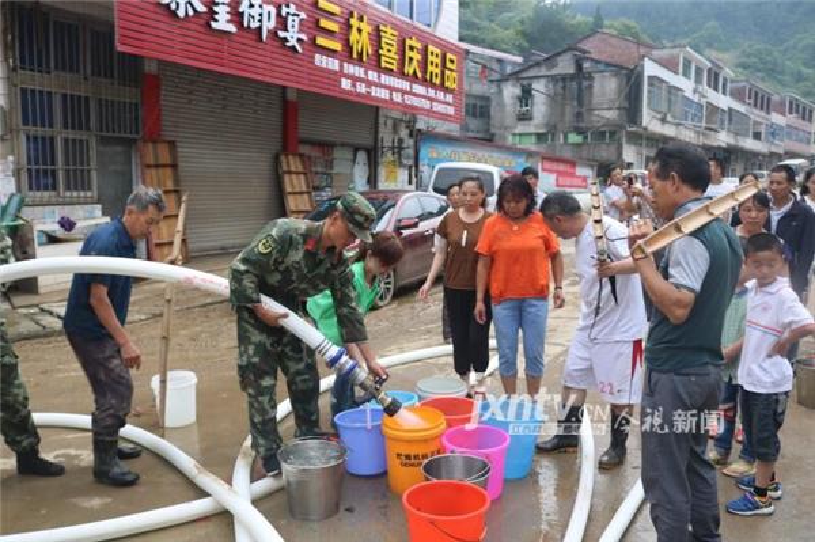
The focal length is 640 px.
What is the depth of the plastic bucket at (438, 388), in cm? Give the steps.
Opposite edges: (415, 389), (467, 385)
Real span ≈ 36.9 cm
Span in pixels = √((467 − 415)² + (389 − 385)²) = 52 px
Depth = focal length × real span ÷ span in pixels = 640 × 36.9 ÷ 52 = 454.2 cm
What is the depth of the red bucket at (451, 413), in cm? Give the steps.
Opposite edges: (419, 403), (474, 403)
Real span ≈ 34.6 cm
Span in pixels = 474 − 419 = 55 px
Depth = focal length × real span ÷ span in pixels = 640 × 34.6 ÷ 55 = 402.6 cm
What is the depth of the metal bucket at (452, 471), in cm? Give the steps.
Opposite edges: (422, 464), (489, 473)
Real span ≈ 34.1 cm
Span in pixels = √((489 − 422)² + (473 − 464)²) = 68 px
Depth = focal length × real span ÷ span in pixels = 640 × 34.1 ÷ 68 = 320.9 cm
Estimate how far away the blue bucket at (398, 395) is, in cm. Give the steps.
Opposite edges: (370, 400), (418, 401)
Real span ≈ 31.4 cm
Span in pixels = √((418 − 370)² + (401 − 400)²) = 48 px
Depth = focal length × real span ÷ span in pixels = 640 × 31.4 ÷ 48 = 418.7 cm
